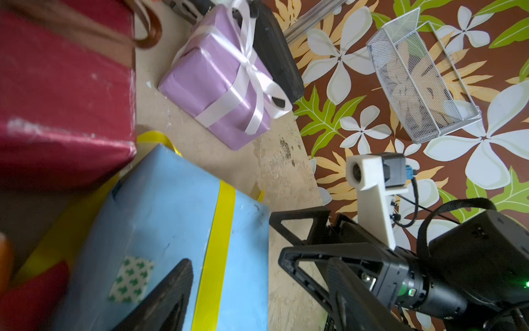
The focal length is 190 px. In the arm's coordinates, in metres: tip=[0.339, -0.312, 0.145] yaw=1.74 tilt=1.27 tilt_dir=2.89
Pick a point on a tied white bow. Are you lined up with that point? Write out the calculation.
Tied white bow: pixel (248, 74)
Going straight down, the gripper lands at: (199, 275)
Gap right in the image ≈ 0.018 m
Gap up in the image ≈ 0.221 m
Image right, in the arm's axes = (cos(yaw), sin(yaw)) = (cos(1.74), sin(1.74)) = (-0.168, 0.986)
Image up, in the arm's axes = (-sin(yaw), cos(yaw)) = (-0.986, -0.168)
Move = gap right · image right + gap up · image up = 0.018 · (-0.168, 0.986) + 0.221 · (-0.986, -0.168) = (-0.221, -0.019) m
Target = tip + move = (0.339, -0.312) + (-0.221, -0.019) = (0.118, -0.331) m
Distance to move = √((-0.221)² + (-0.019)²) = 0.222 m
Lined up (within 0.02 m)? 0.222 ≥ 0.02, so no
